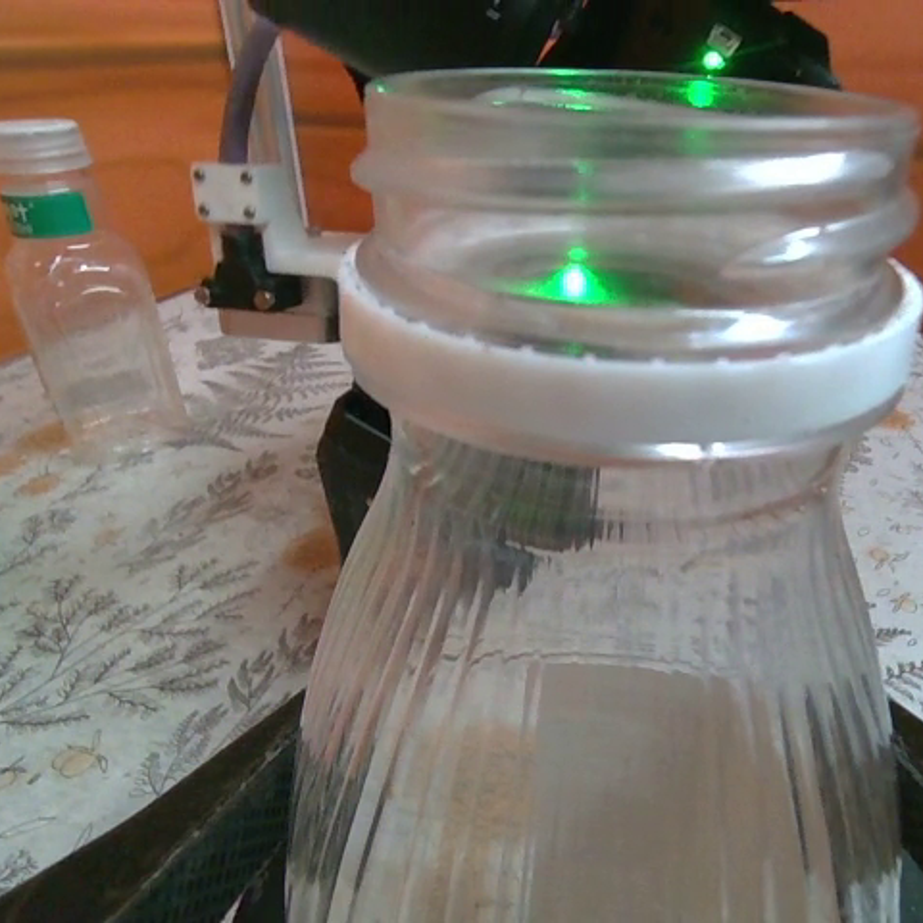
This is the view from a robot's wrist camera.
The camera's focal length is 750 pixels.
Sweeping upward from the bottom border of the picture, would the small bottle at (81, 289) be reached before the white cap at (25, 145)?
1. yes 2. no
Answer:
1
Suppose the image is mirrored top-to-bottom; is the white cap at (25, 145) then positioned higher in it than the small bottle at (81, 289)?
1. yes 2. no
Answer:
2
